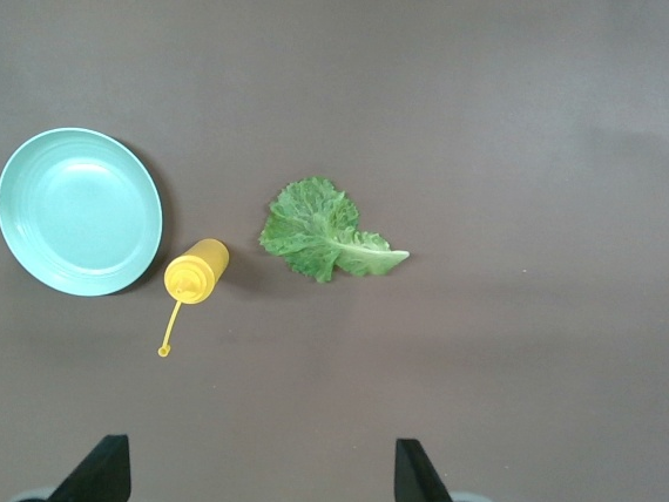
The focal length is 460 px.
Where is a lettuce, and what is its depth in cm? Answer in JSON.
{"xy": [323, 229], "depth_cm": 54.0}
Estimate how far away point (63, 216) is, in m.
0.56
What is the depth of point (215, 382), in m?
0.61
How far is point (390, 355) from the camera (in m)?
0.60
